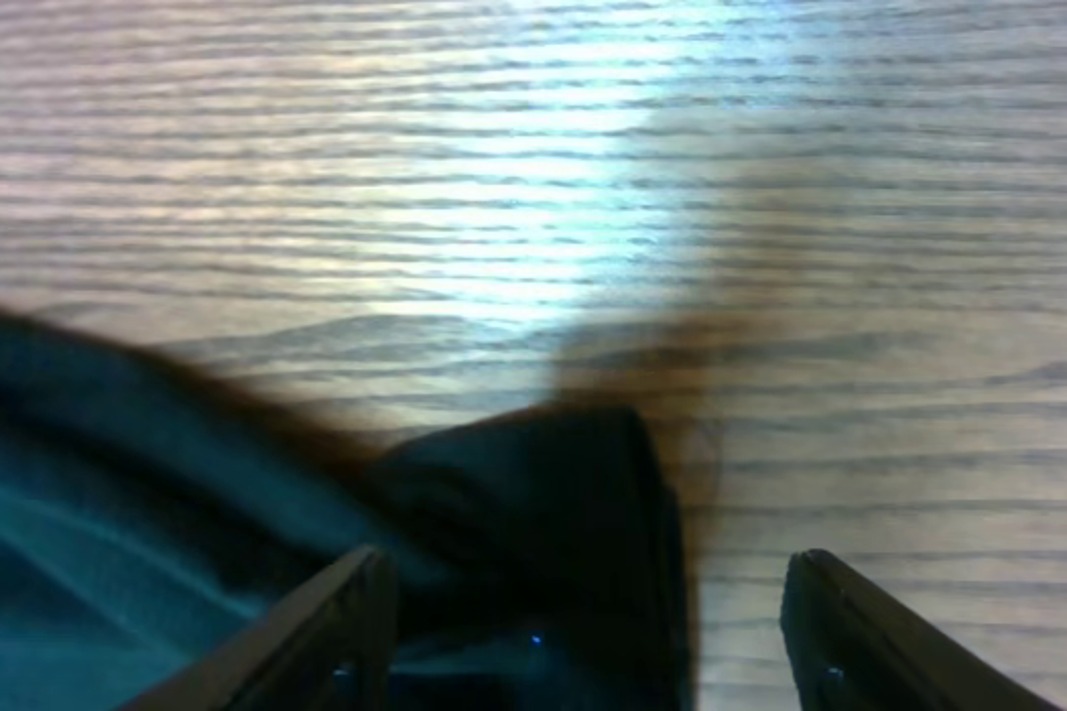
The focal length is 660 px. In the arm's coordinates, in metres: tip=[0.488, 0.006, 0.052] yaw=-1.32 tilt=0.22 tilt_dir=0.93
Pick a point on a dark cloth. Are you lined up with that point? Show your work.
Dark cloth: pixel (139, 525)
Where the gripper would land: (621, 438)
Gap right in the image ≈ -0.116 m
Gap up in the image ≈ -0.027 m
Image right, in the arm's axes = (cos(yaw), sin(yaw)) = (cos(-1.32), sin(-1.32)) = (0.248, -0.969)
Image up, in the arm's axes = (-sin(yaw), cos(yaw)) = (0.969, 0.248)
Move = gap right × image right + gap up × image up = -0.116 × (0.248, -0.969) + (-0.027) × (0.969, 0.248) = (-0.055, 0.106) m
Goal = tip + move = (0.488, 0.006) + (-0.055, 0.106) = (0.433, 0.112) m
Distance to move = √((-0.055)² + 0.106²) = 0.119 m
Lined up (within 0.02 m)? 0.119 ≥ 0.02, so no
